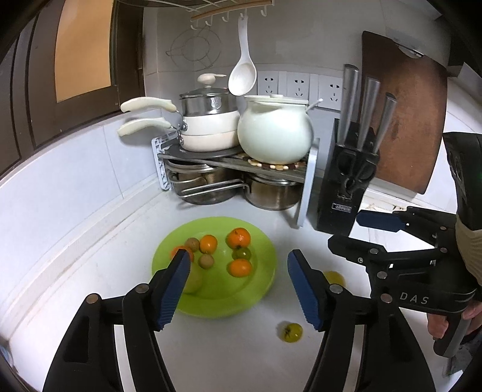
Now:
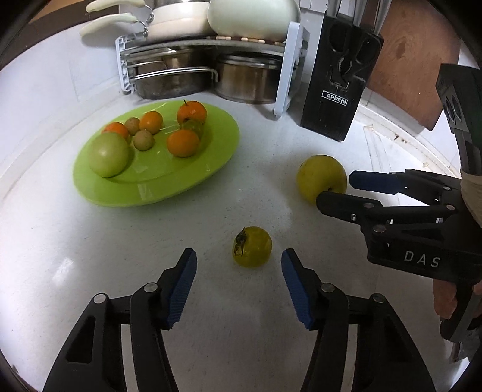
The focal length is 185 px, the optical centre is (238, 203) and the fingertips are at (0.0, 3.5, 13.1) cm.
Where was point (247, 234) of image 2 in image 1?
[289, 328]
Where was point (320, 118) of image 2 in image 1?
[331, 223]
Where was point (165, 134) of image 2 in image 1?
[220, 253]
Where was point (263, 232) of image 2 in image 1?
[298, 325]
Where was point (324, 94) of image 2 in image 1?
[333, 206]
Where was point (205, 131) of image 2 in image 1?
[250, 251]
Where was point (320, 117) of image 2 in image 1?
[331, 222]
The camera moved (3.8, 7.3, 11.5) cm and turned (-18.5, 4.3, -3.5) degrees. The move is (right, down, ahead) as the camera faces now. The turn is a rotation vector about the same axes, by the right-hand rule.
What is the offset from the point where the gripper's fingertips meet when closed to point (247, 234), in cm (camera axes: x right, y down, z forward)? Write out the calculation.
Same point in image 1: (289, 328)
Lens distortion: too large to triangulate
Estimated depth ≈ 12.6 cm
Right of the camera = (x - centre x) * depth / focal length = (247 - 238) * 12.6 / 185 = 0.6 cm
Down from the camera = (y - centre y) * depth / focal length = (234 - 203) * 12.6 / 185 = 2.1 cm
From the fingertips = (right, down, depth) - fingertips = (0.6, 2.1, 12.6) - (0.0, 3.5, 13.1) = (0.6, -1.4, -0.5) cm
Between the fingers? maybe
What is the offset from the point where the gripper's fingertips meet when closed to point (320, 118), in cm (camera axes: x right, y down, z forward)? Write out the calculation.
Same point in image 1: (331, 223)
Lens distortion: too large to triangulate
Estimated depth ≈ 25.5 cm
Right of the camera ≈ 13.1 cm
Down from the camera ≈ -13.8 cm
From the fingertips = (right, down, depth) - fingertips = (13.1, -13.8, 25.5) - (0.0, 3.5, 13.1) = (13.1, -17.3, 12.4) cm
Between the fingers? no
